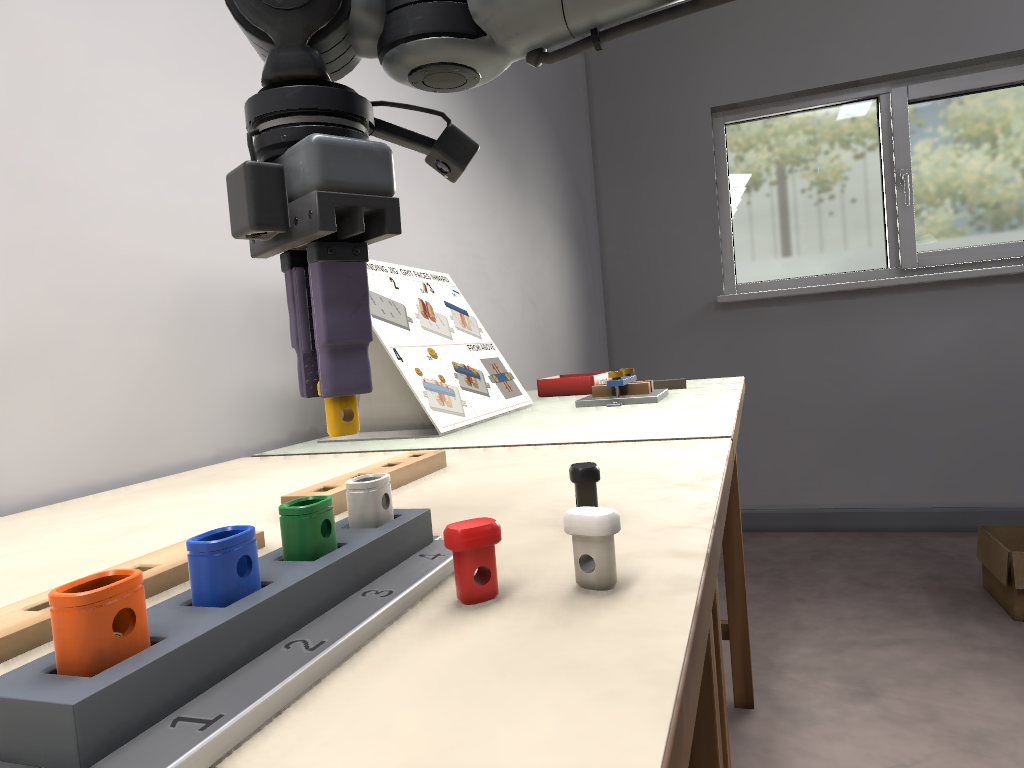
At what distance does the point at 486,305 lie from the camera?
6.045ft

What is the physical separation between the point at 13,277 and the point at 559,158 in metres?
2.250

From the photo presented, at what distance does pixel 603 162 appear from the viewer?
3.263m

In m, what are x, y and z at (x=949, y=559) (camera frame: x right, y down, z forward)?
(1.587, 0.637, 2.584)

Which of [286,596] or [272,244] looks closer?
[286,596]

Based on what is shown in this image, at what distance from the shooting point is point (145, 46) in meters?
0.831

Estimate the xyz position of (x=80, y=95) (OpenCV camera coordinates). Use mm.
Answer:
(-451, -302, 745)

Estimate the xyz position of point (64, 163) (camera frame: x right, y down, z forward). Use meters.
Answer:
(-0.453, -0.223, 0.722)

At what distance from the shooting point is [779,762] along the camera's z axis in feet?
4.793

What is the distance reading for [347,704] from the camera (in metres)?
0.221

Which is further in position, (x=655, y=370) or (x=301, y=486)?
(x=655, y=370)

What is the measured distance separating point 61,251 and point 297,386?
398mm

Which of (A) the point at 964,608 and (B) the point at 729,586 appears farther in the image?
(A) the point at 964,608

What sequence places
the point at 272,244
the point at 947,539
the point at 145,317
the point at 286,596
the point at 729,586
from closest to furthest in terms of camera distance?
the point at 286,596 < the point at 272,244 < the point at 145,317 < the point at 729,586 < the point at 947,539

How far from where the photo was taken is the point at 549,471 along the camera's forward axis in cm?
61.1

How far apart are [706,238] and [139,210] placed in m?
2.699

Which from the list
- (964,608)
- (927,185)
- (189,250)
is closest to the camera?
(189,250)

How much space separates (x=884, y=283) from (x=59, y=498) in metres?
2.969

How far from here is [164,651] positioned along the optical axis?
20.9cm

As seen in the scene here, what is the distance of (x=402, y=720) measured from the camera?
0.685ft

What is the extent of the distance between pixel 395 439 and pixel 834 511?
2.622 meters

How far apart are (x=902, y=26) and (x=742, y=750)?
2791 mm

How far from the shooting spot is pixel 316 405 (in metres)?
1.105
